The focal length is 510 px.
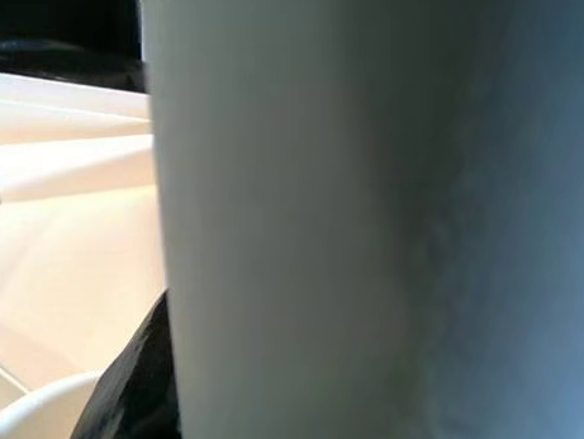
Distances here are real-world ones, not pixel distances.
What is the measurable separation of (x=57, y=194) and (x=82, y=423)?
0.804ft

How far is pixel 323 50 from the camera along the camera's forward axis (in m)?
0.053

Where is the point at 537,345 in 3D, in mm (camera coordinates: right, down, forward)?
(27, 14, 57)

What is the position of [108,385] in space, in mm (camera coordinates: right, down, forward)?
(-26, 23, 71)

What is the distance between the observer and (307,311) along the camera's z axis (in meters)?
0.060

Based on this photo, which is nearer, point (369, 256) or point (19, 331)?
point (369, 256)

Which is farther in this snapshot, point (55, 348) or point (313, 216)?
point (55, 348)

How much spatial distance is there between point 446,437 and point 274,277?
28 millimetres

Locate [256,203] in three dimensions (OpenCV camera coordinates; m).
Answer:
(-0.004, -0.002, 0.059)

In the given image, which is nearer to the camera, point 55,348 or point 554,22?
point 554,22

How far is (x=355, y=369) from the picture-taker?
0.194 feet

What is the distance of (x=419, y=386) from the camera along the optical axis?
58 mm

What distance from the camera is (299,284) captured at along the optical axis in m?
0.059

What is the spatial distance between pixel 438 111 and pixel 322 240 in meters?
0.018

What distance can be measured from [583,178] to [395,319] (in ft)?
0.078

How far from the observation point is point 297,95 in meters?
0.056

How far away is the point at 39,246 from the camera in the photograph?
0.838 ft

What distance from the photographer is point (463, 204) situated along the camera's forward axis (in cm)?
5.2

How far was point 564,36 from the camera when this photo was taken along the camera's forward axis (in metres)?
0.047
